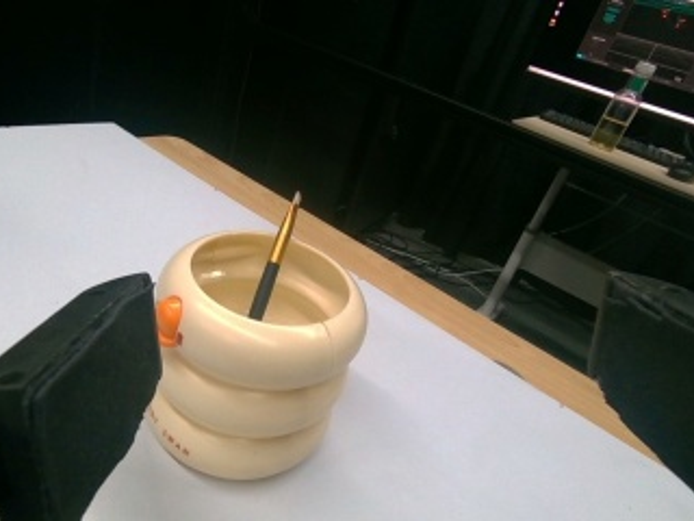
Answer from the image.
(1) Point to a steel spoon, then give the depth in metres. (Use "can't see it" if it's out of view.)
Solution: can't see it
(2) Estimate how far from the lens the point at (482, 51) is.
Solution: About 1.93 metres
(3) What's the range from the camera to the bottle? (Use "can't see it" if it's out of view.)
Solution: About 1.15 metres
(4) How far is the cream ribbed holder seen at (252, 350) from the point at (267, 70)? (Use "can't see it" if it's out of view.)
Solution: About 1.49 metres
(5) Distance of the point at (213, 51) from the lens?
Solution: About 1.47 metres
